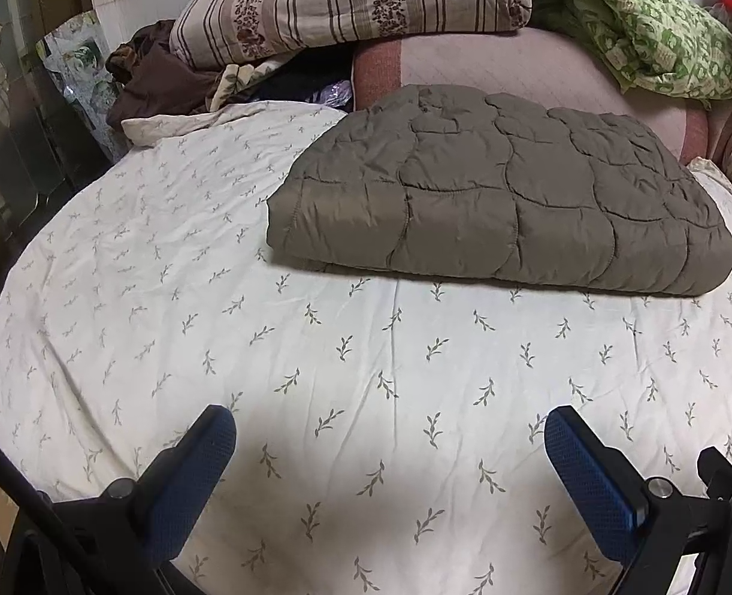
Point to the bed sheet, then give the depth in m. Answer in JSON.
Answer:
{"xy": [333, 380], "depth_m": 0.286}

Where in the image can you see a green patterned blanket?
[645, 26]

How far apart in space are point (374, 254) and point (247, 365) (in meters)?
0.15

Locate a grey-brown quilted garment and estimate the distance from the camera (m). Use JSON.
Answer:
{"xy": [501, 200], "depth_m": 0.295}

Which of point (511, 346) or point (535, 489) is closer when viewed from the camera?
point (535, 489)

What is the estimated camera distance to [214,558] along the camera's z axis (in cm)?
19.4

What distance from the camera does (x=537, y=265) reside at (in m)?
0.30

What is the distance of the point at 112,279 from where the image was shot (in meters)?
0.39

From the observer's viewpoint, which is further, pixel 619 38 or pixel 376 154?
pixel 619 38

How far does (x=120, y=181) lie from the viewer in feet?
1.93

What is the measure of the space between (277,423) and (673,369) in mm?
352

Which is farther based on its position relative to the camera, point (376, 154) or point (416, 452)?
point (376, 154)

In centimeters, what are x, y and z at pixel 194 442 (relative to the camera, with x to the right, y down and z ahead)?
(-4.7, 3.9, 8.8)

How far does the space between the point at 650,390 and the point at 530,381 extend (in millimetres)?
118

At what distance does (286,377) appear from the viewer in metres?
0.29

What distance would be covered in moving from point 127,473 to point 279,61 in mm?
781

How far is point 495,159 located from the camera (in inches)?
12.33

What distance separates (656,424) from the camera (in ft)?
0.72

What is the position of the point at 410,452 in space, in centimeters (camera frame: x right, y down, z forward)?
(3.0, 10.7, 23.9)

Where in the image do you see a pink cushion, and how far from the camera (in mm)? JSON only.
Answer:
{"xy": [513, 62], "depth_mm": 554}

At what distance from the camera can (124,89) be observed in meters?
0.64
